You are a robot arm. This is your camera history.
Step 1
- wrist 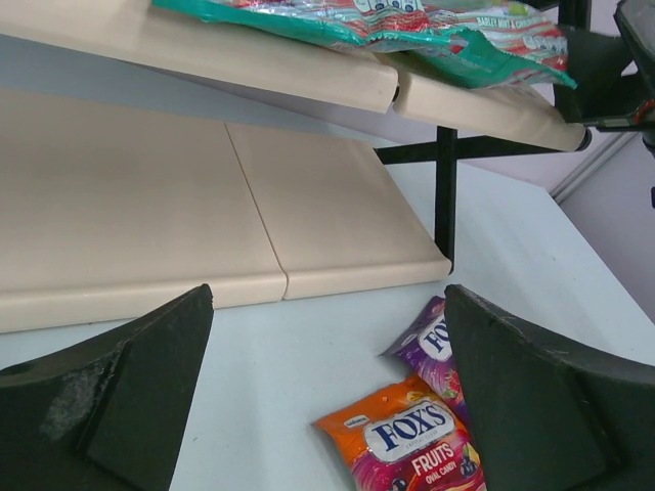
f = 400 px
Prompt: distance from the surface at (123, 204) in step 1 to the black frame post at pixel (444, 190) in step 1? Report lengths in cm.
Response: Roughly 36.7 centimeters in a straight line.

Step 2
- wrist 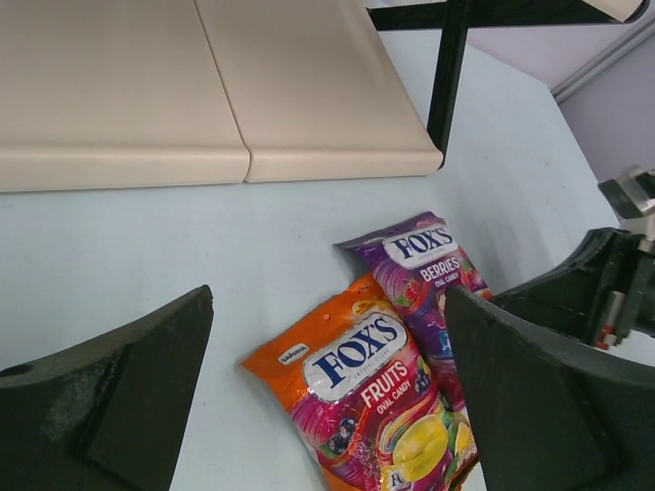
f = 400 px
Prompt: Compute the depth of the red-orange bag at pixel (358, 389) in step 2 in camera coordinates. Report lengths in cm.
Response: 25.4 centimeters, roughly.

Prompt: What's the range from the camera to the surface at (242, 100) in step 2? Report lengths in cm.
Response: Estimated at 32.1 centimeters.

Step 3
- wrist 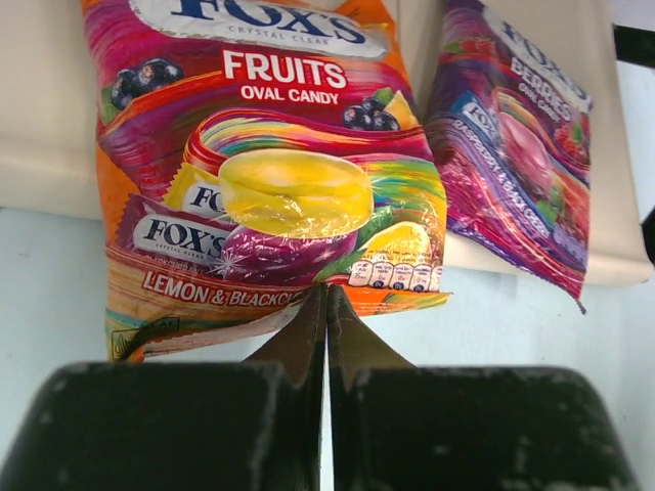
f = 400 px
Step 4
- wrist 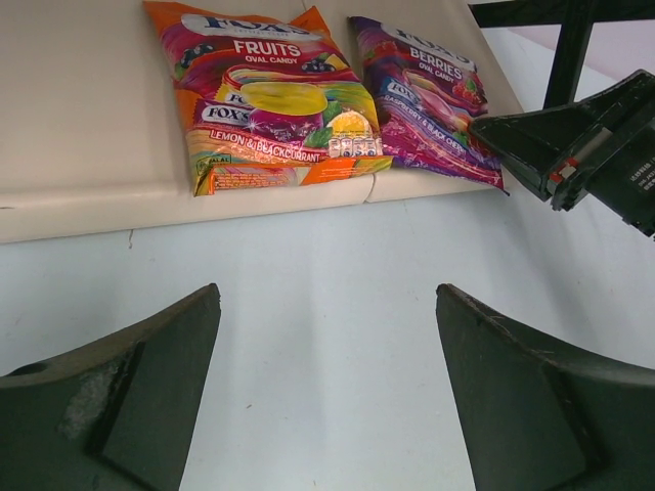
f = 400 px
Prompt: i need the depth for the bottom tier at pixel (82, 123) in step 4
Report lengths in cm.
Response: Maybe 22.5 centimeters.

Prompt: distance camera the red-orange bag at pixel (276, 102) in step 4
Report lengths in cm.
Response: 23.9 centimeters or so.

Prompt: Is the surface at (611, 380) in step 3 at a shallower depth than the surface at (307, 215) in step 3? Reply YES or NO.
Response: NO.

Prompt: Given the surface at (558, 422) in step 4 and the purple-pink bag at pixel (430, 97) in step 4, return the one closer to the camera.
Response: The surface at (558, 422) in step 4 is nearer.

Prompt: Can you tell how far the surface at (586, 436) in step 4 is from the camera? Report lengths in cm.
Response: Roughly 6.3 centimeters.

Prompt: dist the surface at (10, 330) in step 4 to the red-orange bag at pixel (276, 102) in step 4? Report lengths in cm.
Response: Roughly 18.4 centimeters in a straight line.

